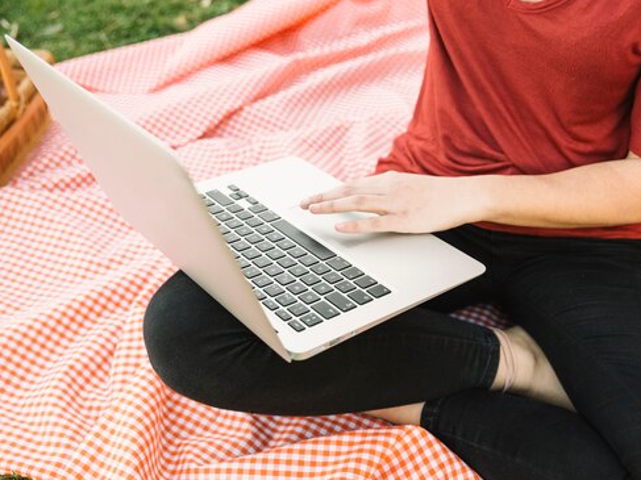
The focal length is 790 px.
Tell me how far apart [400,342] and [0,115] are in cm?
122

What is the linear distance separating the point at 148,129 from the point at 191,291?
90 centimetres

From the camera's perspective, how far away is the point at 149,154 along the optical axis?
80cm

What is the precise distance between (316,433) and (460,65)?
640 mm

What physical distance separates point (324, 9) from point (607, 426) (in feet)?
5.39

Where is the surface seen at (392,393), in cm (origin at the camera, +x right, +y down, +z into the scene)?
(11, 22, 115)

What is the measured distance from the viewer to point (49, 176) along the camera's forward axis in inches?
74.7

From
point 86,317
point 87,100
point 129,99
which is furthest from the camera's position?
point 129,99

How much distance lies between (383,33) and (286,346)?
1551 millimetres

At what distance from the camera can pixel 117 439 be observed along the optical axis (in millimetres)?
1239

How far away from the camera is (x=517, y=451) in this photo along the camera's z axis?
1094mm

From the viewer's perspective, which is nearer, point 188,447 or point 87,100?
point 87,100

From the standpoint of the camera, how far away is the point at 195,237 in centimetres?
88

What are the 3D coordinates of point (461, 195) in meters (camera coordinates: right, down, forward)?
(0.20, -0.06, 1.12)

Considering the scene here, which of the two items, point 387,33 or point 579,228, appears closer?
point 579,228

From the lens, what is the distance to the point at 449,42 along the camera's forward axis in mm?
1237

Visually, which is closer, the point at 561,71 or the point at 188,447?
the point at 561,71

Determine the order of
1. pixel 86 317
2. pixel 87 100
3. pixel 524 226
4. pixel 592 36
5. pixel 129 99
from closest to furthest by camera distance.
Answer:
pixel 87 100
pixel 592 36
pixel 524 226
pixel 86 317
pixel 129 99

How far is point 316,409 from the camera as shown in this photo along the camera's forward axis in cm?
115

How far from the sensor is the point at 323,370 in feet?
3.62

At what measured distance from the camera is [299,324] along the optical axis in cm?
99

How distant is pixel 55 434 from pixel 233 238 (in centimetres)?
45

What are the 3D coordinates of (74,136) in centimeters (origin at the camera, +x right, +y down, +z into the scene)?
(-35, -15, 114)
